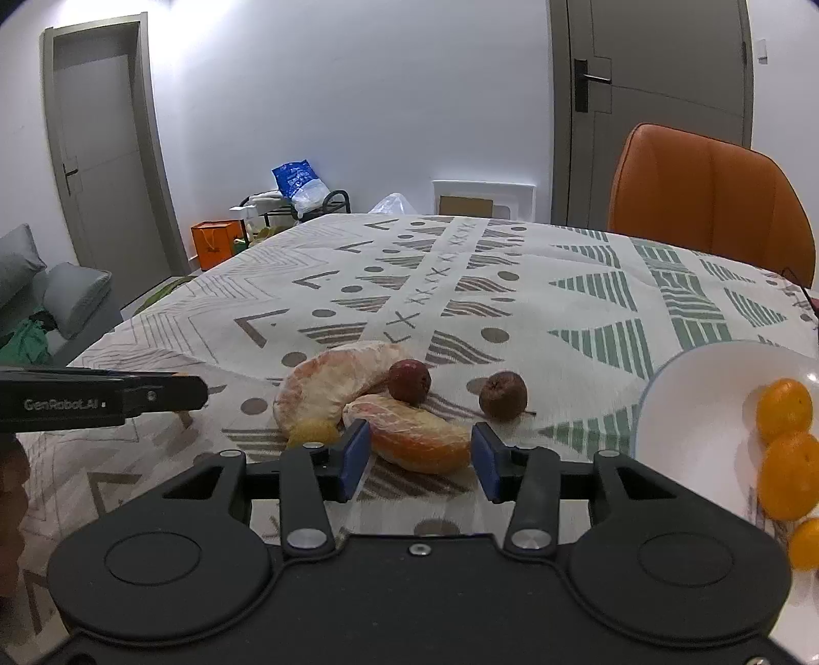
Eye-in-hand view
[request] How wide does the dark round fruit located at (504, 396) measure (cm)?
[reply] 2.5 centimetres
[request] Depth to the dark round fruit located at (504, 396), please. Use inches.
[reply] 7.2 inches
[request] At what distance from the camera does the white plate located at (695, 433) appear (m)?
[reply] 0.149 metres
